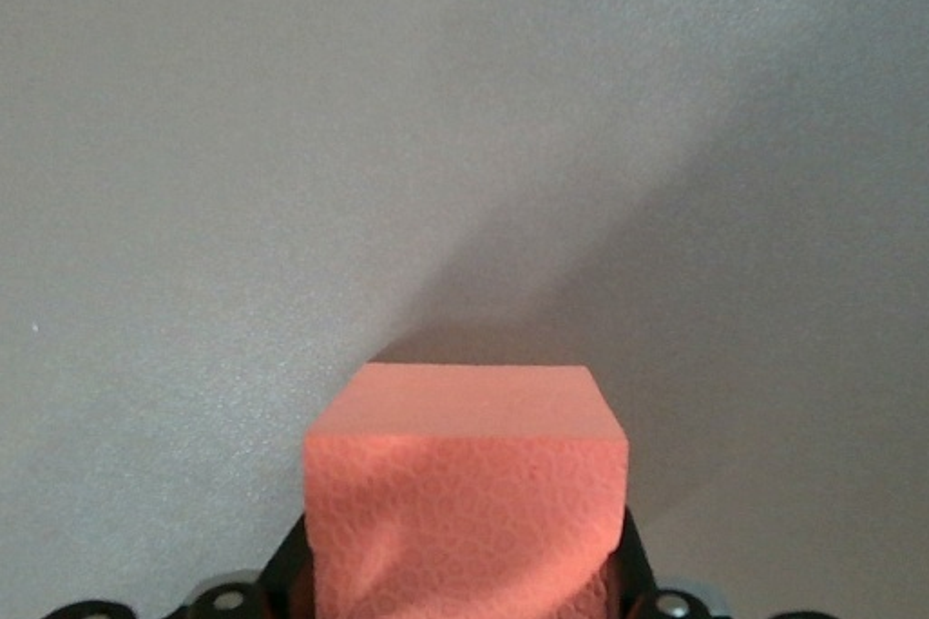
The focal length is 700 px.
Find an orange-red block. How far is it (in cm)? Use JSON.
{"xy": [464, 485], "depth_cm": 13.0}
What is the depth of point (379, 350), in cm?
18.6
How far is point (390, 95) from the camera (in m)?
0.178
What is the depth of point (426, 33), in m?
0.176
